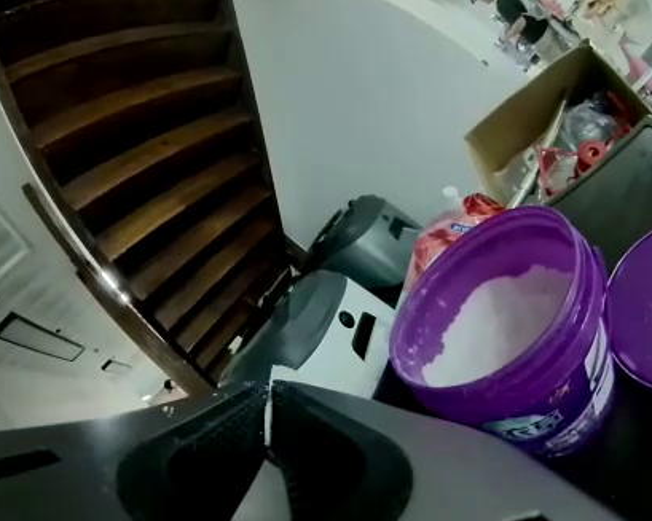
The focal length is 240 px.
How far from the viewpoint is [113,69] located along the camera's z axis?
600 millimetres

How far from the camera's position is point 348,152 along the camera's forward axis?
1.379 meters

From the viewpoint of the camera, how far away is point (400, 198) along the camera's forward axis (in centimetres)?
143.7

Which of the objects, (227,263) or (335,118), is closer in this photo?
(335,118)

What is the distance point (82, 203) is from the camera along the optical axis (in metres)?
0.629

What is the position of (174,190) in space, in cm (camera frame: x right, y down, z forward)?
(-79.8, -39.0, 109.6)

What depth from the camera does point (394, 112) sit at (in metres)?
1.155

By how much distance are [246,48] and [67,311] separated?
9.217ft

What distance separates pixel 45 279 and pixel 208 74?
1.980m

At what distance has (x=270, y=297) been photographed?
0.673 m

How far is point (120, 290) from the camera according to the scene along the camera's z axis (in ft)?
2.862

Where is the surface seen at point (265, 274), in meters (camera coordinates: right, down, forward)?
(-0.502, 0.121, 1.958)

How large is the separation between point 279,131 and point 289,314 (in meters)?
1.303

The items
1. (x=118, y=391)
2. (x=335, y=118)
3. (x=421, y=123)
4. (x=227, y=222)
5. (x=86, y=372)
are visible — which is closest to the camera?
(x=421, y=123)

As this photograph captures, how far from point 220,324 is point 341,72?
6.037 feet

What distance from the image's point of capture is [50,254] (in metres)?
0.884

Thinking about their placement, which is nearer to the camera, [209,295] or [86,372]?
[209,295]
